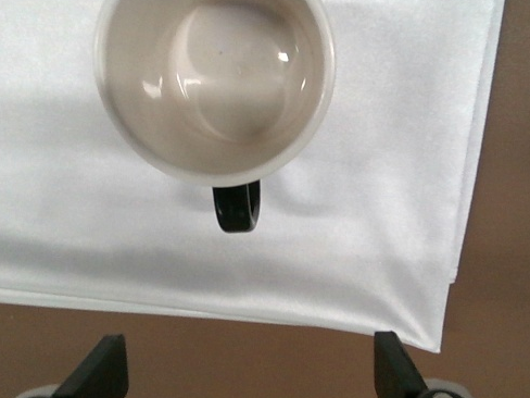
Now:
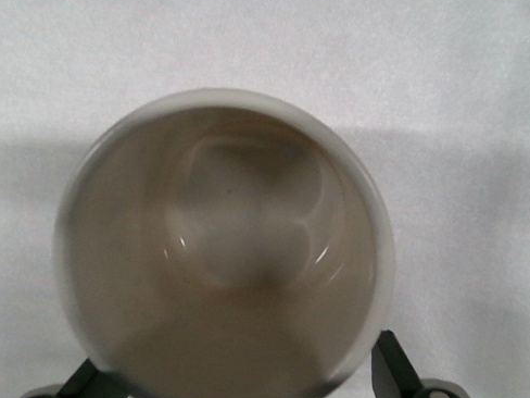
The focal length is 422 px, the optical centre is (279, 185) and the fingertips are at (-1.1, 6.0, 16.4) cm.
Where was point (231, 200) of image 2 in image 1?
[222, 60]
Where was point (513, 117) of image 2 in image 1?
out of view
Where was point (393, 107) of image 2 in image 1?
out of view
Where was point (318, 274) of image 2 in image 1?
[291, 119]
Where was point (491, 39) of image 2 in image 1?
out of view
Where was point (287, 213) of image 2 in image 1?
[267, 71]
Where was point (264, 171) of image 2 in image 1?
[249, 35]
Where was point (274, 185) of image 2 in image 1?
[256, 47]
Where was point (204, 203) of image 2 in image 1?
[200, 62]
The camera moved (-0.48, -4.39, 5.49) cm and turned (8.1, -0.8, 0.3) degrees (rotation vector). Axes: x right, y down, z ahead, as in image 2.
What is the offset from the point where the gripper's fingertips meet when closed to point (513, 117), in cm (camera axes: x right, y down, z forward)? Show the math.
Match in image 1: out of view, so can't triangulate
Depth ≈ 17.5 cm
Right of the camera = (x - centre x) × depth / focal length = (513 - 279) × 17.5 / 422 = 9.7 cm
Down from the camera = (y - centre y) × depth / focal length = (117 - 185) × 17.5 / 422 = -2.8 cm
From the fingertips = (right, down, depth) - fingertips = (9.7, -2.8, 17.5) - (-1.1, 6.0, 16.4) = (10.8, -8.8, 1.1) cm
Between the fingers? no
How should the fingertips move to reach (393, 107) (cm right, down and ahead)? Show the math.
Match in image 1: out of view, so can't triangulate
Depth ≈ 17.9 cm
Right of the camera = (x - centre x) × depth / focal length = (393 - 279) × 17.9 / 422 = 4.8 cm
Down from the camera = (y - centre y) × depth / focal length = (107 - 185) × 17.9 / 422 = -3.3 cm
From the fingertips = (right, down, depth) - fingertips = (4.8, -3.3, 17.9) - (-1.1, 6.0, 16.4) = (5.9, -9.3, 1.5) cm
Between the fingers? no
